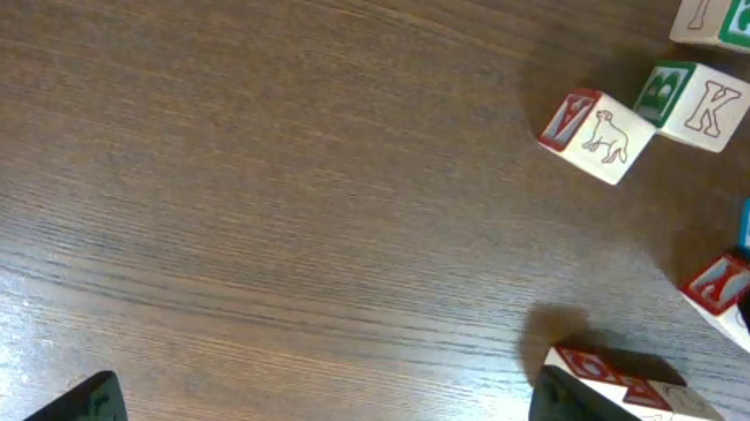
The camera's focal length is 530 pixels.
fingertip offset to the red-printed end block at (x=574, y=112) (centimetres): right by 10.7, up by 1.0 and forward by 15.7
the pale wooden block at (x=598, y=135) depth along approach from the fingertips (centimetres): 14.3
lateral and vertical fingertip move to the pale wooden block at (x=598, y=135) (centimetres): right by 11.3 and up by 0.4
